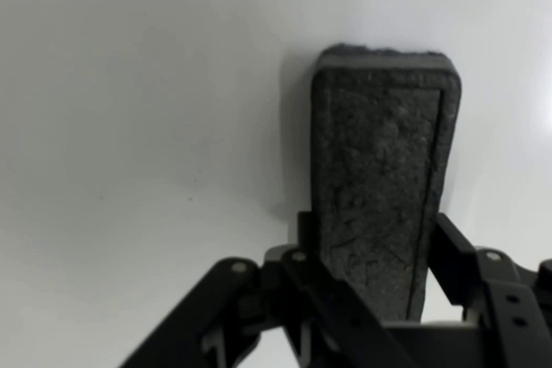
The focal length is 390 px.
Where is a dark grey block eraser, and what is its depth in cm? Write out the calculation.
Pixel: (387, 93)
Endpoints: (311, 178), (442, 189)
Size in pixels = √((442 − 311)² + (189 − 178)²) = 131 px
Real size ≈ 4.6 cm
Distance = focal length × real size ÷ size in pixels = 390 × 4.6 ÷ 131 = 13.7 cm
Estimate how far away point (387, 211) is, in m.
0.143
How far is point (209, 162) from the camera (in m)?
0.168
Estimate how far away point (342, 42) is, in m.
0.145
